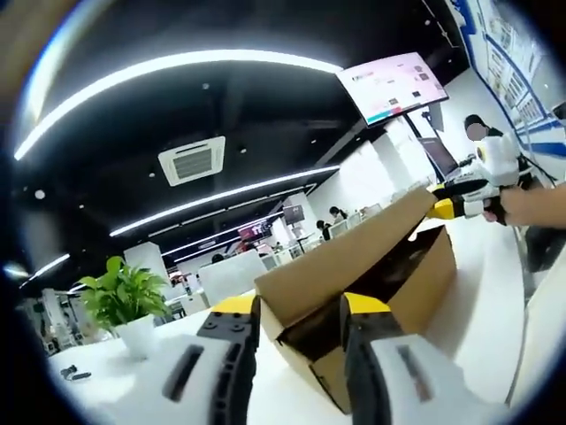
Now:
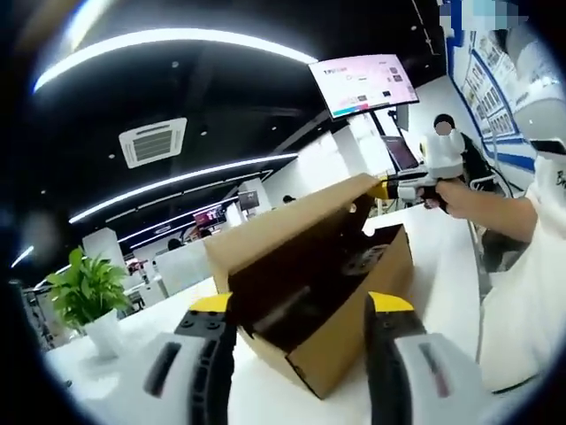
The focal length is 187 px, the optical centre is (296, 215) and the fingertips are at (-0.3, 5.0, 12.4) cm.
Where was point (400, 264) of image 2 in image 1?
[441, 268]
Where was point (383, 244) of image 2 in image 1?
[424, 248]
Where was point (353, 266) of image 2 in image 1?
[394, 272]
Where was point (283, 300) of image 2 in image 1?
[321, 309]
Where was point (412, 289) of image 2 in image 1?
[455, 294]
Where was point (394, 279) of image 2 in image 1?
[435, 284]
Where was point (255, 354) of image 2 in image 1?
[287, 364]
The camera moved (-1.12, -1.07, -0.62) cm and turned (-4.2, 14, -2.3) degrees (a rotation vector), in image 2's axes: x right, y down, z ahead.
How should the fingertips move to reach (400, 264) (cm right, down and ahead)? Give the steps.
In image 1: (441, 268)
Lens distortion: too large to triangulate
Estimated depth ≈ 25.9 cm
Right of the camera ≈ 16.6 cm
Down from the camera ≈ 7.8 cm
Offset = (right, down, depth) − fingertips = (16.6, 7.8, 25.9) − (-0.3, 5.0, 12.4) = (16.9, 2.8, 13.5) cm
Is that point where the fingertips would close? no
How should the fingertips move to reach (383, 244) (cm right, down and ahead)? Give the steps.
In image 1: (424, 248)
Lens distortion: too large to triangulate
Estimated depth ≈ 32.6 cm
Right of the camera ≈ 16.5 cm
Down from the camera ≈ 5.6 cm
Offset = (right, down, depth) − fingertips = (16.5, 5.6, 32.6) − (-0.3, 5.0, 12.4) = (16.8, 0.6, 20.2) cm
Is that point where the fingertips would close? no
